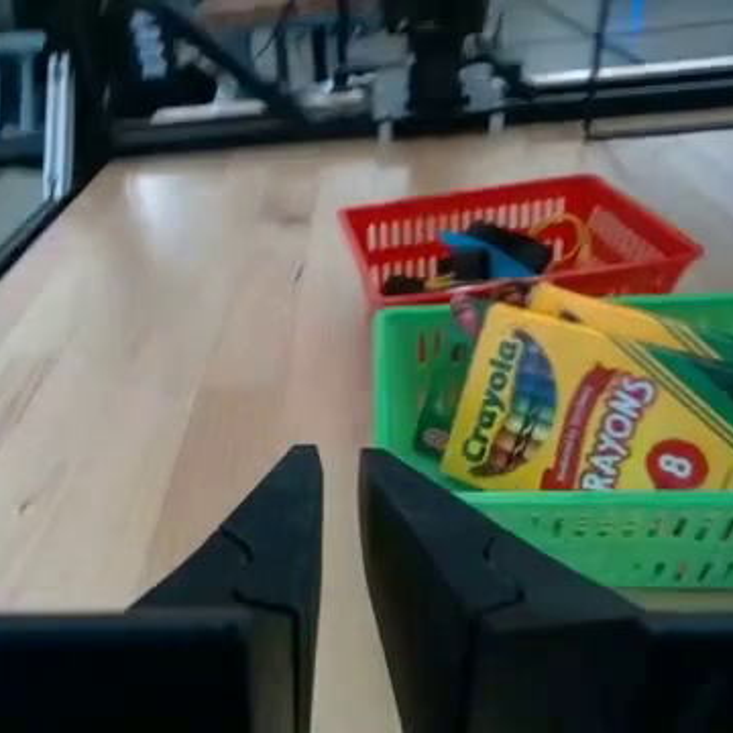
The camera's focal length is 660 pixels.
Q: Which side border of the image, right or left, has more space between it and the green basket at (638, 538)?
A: left
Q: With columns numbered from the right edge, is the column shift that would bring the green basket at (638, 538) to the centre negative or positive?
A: positive
